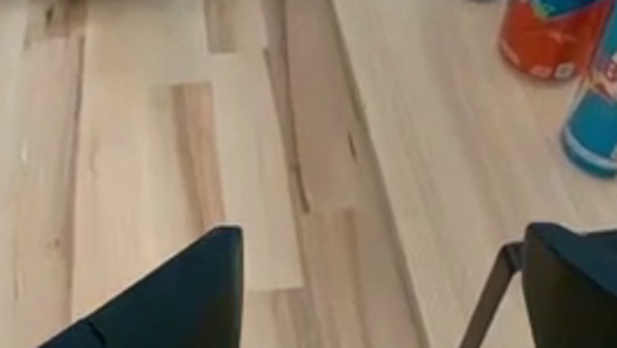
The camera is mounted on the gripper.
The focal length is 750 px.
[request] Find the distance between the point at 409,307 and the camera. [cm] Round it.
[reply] around 45 centimetres
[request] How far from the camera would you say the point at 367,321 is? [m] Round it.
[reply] around 0.44 metres
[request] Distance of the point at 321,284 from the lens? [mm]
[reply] around 455 millimetres
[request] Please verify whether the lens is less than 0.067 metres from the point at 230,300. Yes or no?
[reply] no
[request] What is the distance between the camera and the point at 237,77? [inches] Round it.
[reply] around 22 inches
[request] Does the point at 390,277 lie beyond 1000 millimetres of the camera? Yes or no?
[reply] no
